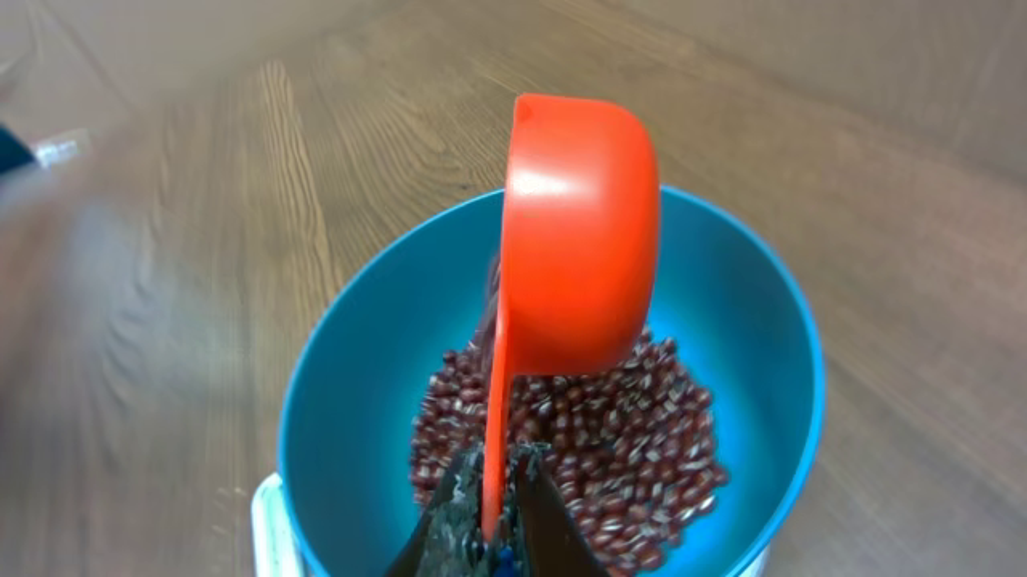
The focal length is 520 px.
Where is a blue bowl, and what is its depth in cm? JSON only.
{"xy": [729, 303], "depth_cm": 18.5}
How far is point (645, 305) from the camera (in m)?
0.105
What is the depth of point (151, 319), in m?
0.411
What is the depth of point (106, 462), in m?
0.321
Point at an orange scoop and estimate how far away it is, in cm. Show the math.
Position in the image: (583, 183)
Edge pixels: (498, 316), (640, 326)
Span in the image = √((640 − 498)² + (326 − 316)²) = 142 px
Physical span ≈ 2.9 cm
Distance from the camera = focal length × physical span ÷ span in the image = 520 × 2.9 ÷ 142 = 10.6 cm
